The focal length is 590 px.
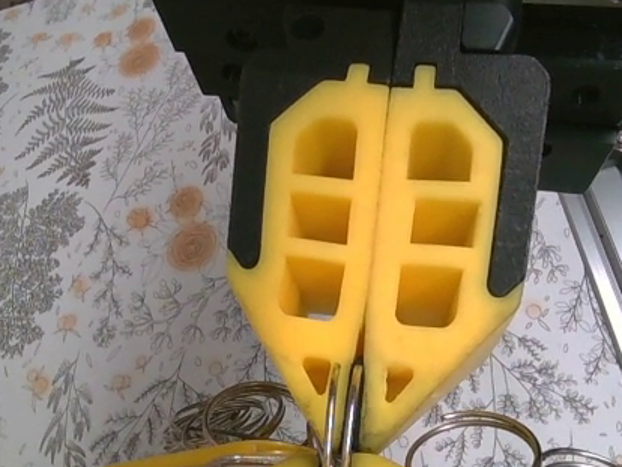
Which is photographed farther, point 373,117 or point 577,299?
point 577,299

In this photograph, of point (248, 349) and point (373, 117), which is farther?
point (248, 349)

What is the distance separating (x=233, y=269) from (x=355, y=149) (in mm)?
30

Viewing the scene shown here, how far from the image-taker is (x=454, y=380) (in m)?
0.100

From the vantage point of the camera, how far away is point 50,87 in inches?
22.05

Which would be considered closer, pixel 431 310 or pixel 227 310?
pixel 431 310

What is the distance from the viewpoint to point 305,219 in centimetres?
10.7

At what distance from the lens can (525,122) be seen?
97 mm

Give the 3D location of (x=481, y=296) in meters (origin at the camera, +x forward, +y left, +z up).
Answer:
(0.095, -0.028, -0.010)

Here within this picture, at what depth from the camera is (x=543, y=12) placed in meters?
0.119

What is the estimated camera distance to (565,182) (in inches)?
5.83

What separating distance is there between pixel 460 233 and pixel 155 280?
35.1 cm

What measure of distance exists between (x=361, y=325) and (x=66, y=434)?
13.70 inches

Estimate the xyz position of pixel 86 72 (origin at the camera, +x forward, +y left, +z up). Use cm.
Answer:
(55.8, 20.9, 14.9)

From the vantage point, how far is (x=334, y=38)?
0.109m

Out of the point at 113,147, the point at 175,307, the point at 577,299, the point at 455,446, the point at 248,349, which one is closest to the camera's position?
the point at 455,446

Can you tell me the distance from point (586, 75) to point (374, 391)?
80 millimetres

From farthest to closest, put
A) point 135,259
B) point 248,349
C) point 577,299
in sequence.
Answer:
point 135,259, point 248,349, point 577,299

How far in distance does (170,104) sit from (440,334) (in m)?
0.456

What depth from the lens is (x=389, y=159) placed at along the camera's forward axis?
0.099m

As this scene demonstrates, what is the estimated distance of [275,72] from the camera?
0.348 feet

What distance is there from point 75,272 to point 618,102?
404mm

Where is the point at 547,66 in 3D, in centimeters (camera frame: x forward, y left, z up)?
(12.2, -4.9, 3.4)
